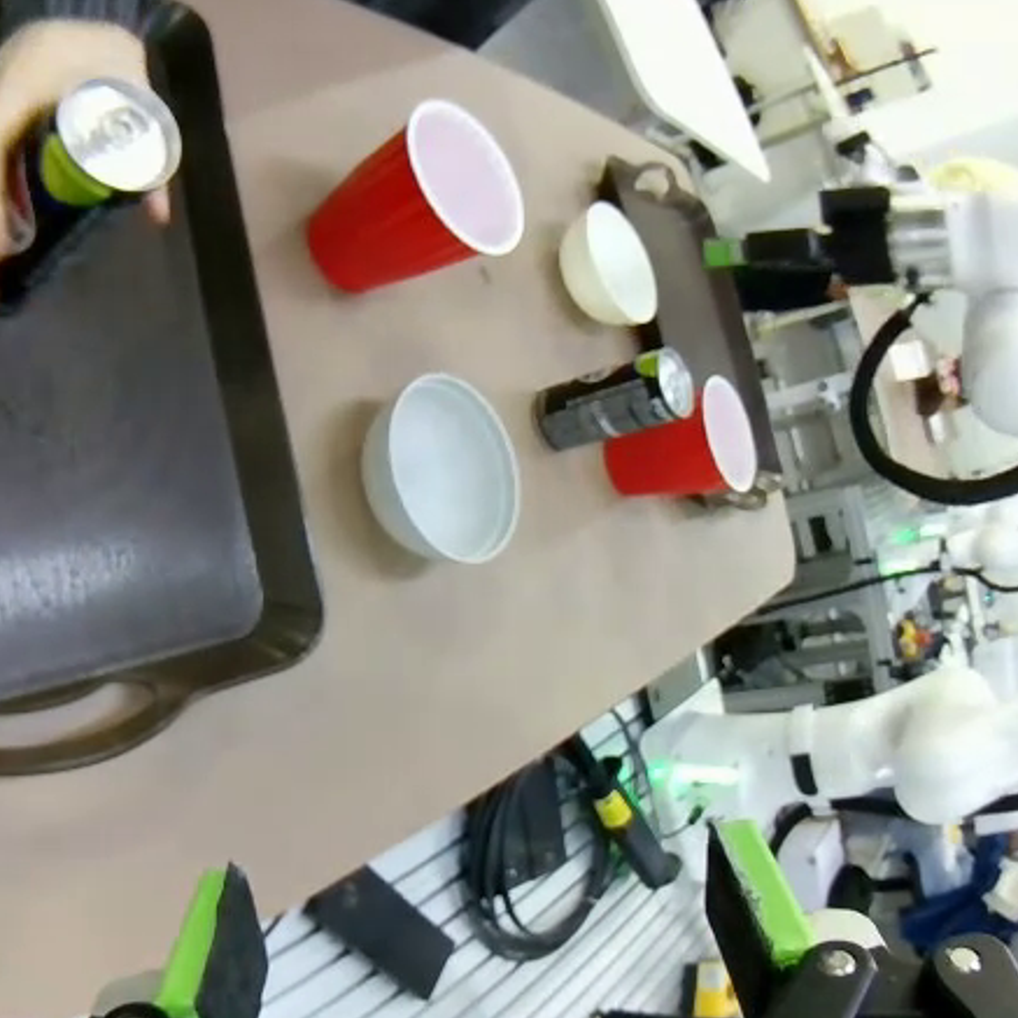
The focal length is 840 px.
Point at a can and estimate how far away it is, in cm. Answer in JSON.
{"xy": [634, 397], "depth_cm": 55.8}
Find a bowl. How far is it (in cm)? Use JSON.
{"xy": [436, 450], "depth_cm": 53.2}
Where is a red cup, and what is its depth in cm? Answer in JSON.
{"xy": [432, 201], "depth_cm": 41.6}
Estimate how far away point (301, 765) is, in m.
0.437
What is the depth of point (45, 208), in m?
0.272
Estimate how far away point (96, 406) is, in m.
0.377
